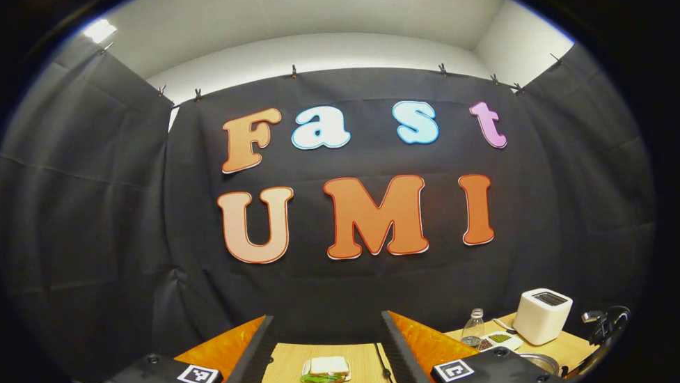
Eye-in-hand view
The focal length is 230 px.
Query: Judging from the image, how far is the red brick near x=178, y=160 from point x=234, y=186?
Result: not in frame
